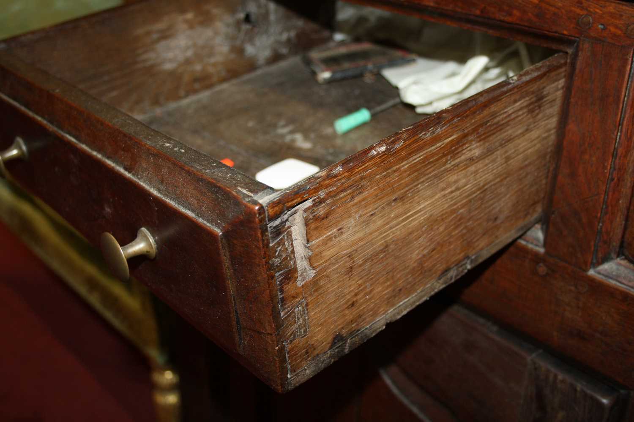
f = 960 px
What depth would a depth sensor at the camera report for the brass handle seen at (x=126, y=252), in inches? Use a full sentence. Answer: The distance between the camera and the brass handle seen at (x=126, y=252) comes out to 26.7 inches.
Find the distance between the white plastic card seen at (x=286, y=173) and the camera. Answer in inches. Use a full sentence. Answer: The white plastic card seen at (x=286, y=173) sits 30.9 inches from the camera.
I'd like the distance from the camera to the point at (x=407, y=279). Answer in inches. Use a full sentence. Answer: The camera sees the point at (x=407, y=279) at a depth of 27.7 inches.
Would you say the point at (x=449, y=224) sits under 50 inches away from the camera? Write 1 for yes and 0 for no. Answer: 1
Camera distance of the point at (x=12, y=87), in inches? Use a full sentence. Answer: The distance between the camera and the point at (x=12, y=87) comes out to 32.0 inches.
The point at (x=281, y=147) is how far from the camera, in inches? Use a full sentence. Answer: The point at (x=281, y=147) appears at a camera distance of 34.0 inches.
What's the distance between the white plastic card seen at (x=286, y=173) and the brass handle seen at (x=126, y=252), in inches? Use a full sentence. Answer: In the real scene, the white plastic card seen at (x=286, y=173) and the brass handle seen at (x=126, y=252) are separated by 6.5 inches, point to point.
